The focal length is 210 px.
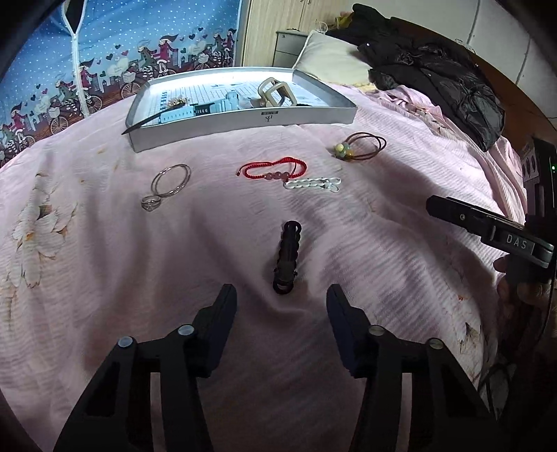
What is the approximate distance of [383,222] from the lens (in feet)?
0.63

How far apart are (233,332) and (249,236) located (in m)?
0.07

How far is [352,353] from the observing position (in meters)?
0.07

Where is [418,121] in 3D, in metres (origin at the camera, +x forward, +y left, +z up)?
(0.363, -0.320, 0.261)

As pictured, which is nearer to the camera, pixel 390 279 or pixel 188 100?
pixel 390 279

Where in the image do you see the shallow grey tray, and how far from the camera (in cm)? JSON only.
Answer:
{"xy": [243, 120], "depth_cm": 24.6}

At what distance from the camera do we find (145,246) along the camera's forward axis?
14.2 cm

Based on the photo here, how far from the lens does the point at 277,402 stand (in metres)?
0.08

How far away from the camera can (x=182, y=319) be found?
11.1 centimetres

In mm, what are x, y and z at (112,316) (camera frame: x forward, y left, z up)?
(96, 106, -52)

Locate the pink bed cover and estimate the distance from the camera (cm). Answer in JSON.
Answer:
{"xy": [400, 215], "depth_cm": 20.3}

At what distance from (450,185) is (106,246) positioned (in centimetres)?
42.1

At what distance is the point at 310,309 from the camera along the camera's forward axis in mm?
127

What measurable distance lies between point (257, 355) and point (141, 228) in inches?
5.35

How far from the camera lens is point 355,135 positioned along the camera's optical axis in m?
0.28

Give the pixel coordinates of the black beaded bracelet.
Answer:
[288, 253]

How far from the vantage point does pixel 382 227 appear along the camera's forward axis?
185 mm

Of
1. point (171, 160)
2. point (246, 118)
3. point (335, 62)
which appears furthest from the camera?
point (335, 62)

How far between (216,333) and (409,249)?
0.18 metres

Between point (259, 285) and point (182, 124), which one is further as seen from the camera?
point (182, 124)

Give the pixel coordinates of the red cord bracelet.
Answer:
(275, 168)
